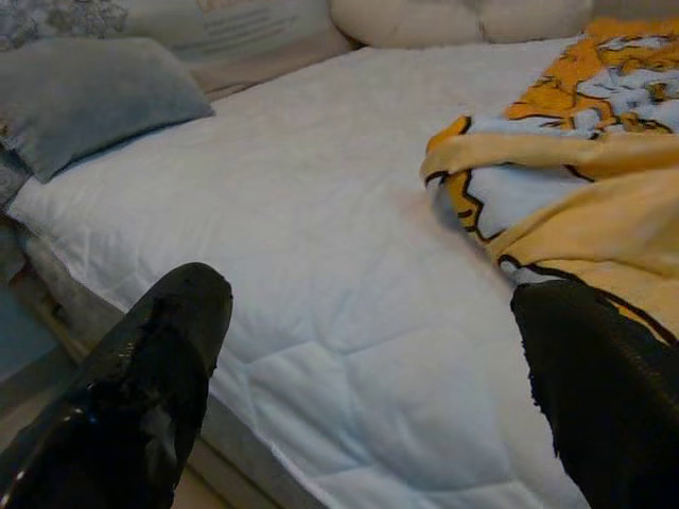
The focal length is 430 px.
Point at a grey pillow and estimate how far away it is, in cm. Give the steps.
Pixel: (86, 116)
Opposite edges: (70, 38), (113, 143)
Size in pixels = sqrt((113 - 70)**2 + (143 - 38)**2) = 113 px
Physical size ~ 22.4 cm
Depth = focal length * physical size / size in pixels = 430 * 22.4 / 113 = 85.2 cm
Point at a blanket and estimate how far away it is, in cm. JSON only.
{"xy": [562, 185], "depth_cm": 36.1}
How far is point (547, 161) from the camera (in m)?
0.37
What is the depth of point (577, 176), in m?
0.37
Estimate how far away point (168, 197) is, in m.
0.62
